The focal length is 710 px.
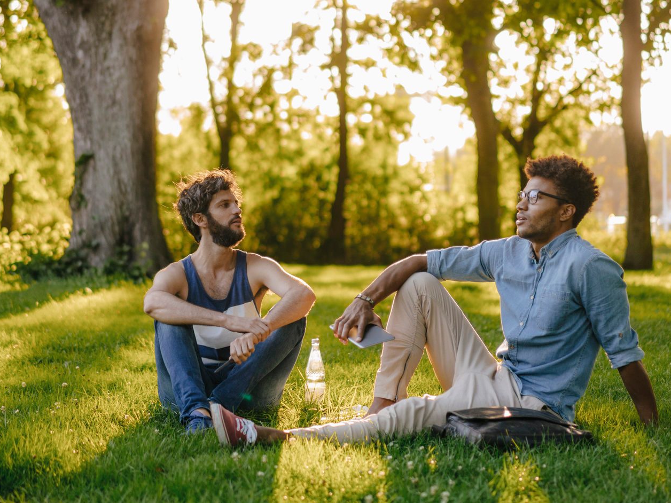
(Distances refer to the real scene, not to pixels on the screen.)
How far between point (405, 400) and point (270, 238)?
2224cm

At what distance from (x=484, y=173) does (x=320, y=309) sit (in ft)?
33.3

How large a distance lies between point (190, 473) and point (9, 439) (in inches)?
48.0

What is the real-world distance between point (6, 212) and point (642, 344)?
94.0ft

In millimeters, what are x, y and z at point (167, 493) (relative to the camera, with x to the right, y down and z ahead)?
(-773, 1112, 3261)

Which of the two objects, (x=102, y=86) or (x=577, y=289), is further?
(x=102, y=86)

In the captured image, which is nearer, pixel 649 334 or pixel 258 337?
pixel 258 337

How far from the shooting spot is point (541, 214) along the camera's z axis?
4.27m

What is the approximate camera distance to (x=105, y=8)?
1117 centimetres

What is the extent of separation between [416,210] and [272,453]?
23.6m

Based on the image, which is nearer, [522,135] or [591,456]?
[591,456]

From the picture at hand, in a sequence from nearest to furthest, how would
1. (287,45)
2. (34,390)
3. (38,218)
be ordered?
(34,390) < (287,45) < (38,218)

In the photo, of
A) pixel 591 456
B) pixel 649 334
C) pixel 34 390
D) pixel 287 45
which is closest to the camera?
pixel 591 456

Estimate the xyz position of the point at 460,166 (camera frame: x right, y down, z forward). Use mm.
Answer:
(7041, -4813, 40413)

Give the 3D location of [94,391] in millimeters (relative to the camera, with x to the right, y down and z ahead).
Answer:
(-1828, 1058, 5360)

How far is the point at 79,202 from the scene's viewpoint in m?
11.6

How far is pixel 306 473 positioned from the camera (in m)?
3.48

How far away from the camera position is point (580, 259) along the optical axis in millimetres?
4078

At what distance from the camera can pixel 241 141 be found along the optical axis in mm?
27225

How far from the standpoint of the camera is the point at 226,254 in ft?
16.3

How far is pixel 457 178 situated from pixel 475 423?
37031mm

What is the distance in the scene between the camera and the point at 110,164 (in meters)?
11.5

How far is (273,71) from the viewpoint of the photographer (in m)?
25.0
